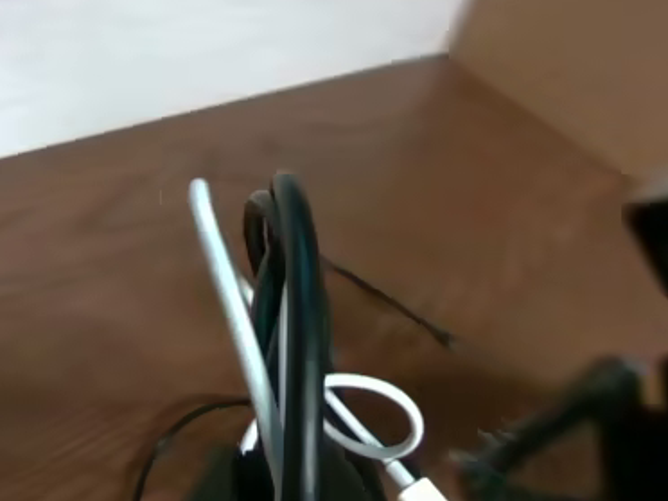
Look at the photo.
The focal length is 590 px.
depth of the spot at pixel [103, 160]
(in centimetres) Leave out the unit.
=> 51.7
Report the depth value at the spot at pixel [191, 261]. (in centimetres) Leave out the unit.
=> 46.6
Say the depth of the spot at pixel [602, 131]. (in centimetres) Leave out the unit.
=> 85.1
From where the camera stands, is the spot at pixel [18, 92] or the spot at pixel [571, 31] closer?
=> spot at pixel [18, 92]
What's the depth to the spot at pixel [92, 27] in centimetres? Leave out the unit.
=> 46.8
